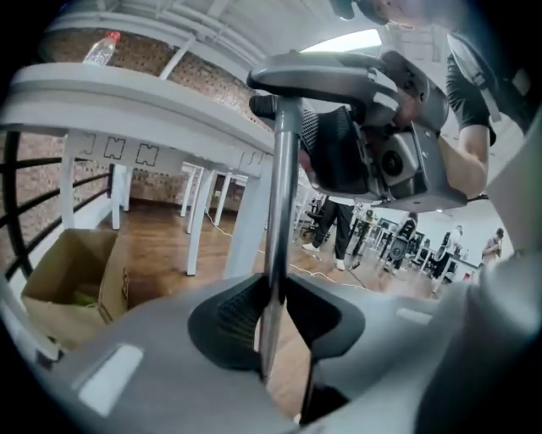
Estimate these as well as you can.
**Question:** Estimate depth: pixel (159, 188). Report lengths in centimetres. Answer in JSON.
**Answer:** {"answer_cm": 141.6}

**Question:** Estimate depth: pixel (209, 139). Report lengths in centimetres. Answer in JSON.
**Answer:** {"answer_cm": 15.6}

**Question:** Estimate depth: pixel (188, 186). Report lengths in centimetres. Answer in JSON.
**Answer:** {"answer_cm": 140.4}

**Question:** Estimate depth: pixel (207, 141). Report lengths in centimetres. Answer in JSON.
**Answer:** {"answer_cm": 15.5}

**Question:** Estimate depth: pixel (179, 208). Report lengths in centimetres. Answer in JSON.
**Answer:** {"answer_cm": 164.7}

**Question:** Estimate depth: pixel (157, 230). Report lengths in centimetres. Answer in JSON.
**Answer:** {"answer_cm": 95.9}

